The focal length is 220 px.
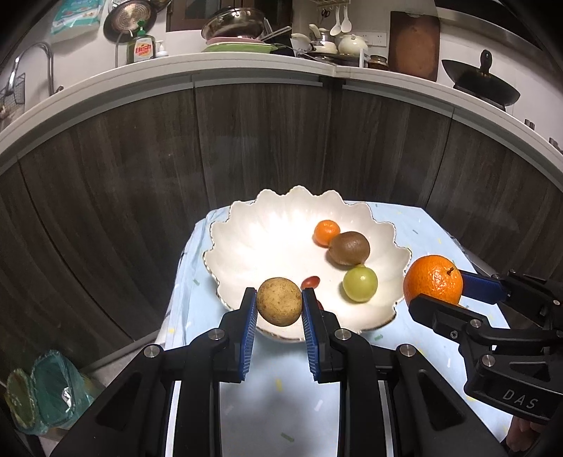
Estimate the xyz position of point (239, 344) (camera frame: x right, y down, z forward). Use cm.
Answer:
(-1.6, 4.1, 7.6)

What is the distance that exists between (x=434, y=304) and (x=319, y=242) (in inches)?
10.32

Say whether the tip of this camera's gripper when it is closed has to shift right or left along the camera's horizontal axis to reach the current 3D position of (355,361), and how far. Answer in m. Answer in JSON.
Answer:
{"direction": "right", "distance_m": 0.027}

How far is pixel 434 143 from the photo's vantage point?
0.40 metres

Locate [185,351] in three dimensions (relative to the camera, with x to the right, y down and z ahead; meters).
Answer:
(-0.038, 0.045, 0.073)

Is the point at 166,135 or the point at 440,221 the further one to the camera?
the point at 440,221

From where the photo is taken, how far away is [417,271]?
0.12 metres

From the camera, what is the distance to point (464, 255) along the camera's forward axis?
34.0cm

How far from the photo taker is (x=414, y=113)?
0.41 metres

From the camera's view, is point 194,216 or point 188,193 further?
point 194,216

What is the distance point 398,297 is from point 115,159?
515mm

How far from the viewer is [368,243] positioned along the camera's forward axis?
0.31 meters

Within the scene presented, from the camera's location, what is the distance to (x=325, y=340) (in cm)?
7.7

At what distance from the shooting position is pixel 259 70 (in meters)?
0.39

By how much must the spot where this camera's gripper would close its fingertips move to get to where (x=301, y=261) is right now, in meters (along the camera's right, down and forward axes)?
(0.036, 0.000, 0.208)

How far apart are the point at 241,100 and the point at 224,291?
42.2 centimetres

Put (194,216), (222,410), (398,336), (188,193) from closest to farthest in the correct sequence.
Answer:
(222,410) → (398,336) → (188,193) → (194,216)

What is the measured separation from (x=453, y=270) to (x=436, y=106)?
0.50 metres

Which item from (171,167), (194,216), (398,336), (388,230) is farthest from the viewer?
(194,216)

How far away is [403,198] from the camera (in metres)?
0.55

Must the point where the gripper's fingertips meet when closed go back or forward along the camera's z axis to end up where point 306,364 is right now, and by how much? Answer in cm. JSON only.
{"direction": "forward", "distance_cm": 8.7}

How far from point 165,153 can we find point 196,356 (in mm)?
430

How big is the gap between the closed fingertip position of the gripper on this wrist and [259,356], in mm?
140

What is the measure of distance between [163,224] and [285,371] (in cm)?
41.4

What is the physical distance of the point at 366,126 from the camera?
0.54 meters

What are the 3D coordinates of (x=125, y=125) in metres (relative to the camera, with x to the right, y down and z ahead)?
(-0.287, -0.211, 0.284)

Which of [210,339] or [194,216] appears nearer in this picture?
[210,339]
